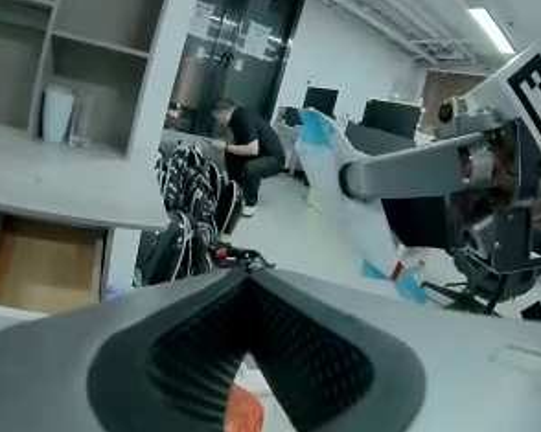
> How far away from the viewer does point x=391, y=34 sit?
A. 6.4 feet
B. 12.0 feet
B. 12.0 feet
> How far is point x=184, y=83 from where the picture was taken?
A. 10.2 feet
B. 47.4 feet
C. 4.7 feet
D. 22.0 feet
A. 10.2 feet
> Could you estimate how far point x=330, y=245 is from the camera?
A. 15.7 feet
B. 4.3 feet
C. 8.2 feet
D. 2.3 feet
C. 8.2 feet
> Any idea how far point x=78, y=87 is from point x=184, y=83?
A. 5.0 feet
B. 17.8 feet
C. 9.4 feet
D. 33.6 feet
C. 9.4 feet
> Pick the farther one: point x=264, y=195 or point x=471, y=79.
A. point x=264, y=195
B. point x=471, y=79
B. point x=471, y=79
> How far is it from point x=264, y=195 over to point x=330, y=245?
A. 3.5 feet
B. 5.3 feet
A. 3.5 feet
